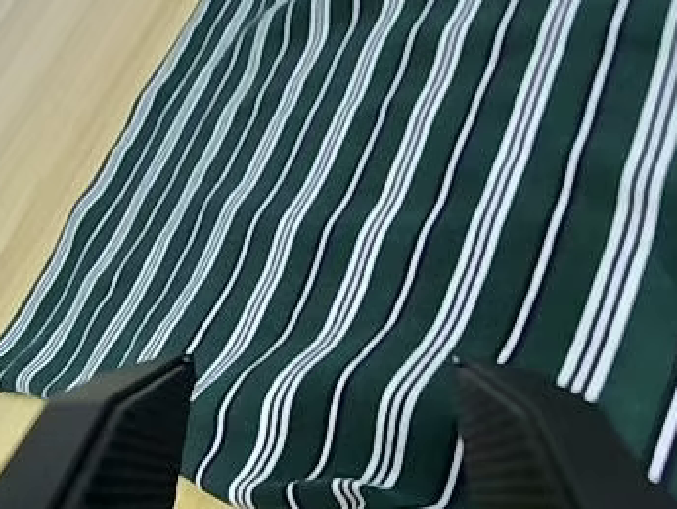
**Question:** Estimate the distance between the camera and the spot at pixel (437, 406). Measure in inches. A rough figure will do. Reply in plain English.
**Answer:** The distance between the lens and the spot at pixel (437, 406) is 6 inches.

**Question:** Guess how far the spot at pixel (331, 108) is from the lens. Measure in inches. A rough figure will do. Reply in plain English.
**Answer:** From the lens, the spot at pixel (331, 108) is about 9 inches away.

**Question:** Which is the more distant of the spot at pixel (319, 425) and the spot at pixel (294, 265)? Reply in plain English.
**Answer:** Out of the spot at pixel (319, 425) and the spot at pixel (294, 265), the one further from the camera is the spot at pixel (294, 265).

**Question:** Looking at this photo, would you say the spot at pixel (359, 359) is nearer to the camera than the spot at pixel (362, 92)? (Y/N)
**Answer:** Y.

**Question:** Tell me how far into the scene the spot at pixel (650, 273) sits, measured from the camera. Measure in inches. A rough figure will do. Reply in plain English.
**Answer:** The distance between the lens and the spot at pixel (650, 273) is 6 inches.

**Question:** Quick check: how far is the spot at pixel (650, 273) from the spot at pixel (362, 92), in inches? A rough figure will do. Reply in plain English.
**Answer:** As the crow flies, the spot at pixel (650, 273) to the spot at pixel (362, 92) is 5 inches.

